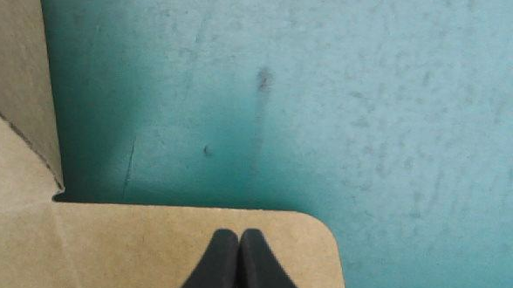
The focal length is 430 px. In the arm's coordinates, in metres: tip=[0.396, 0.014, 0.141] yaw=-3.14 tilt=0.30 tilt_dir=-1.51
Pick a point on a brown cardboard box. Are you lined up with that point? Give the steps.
Brown cardboard box: pixel (58, 280)
Spot straight below the gripper: (237, 223)
Offset right in the picture ≈ -0.067 m
Offset up in the picture ≈ -0.023 m
Picture right, in the arm's axes = (cos(yaw), sin(yaw)) = (cos(-3.14), sin(-3.14)) = (-1.000, -0.002)
Picture up, in the arm's axes = (-sin(yaw), cos(yaw)) = (0.002, -1.000)
Move = offset right × picture right + offset up × picture up = -0.067 × (-1.000, -0.002) + (-0.023) × (0.002, -1.000) = (0.067, 0.023) m
Goal = tip + move = (0.396, 0.014) + (0.067, 0.023) = (0.463, 0.037) m
Distance to move = √(0.067² + 0.023²) = 0.071 m
Lined up (within 0.02 m)? 0.071 ≥ 0.02, so no
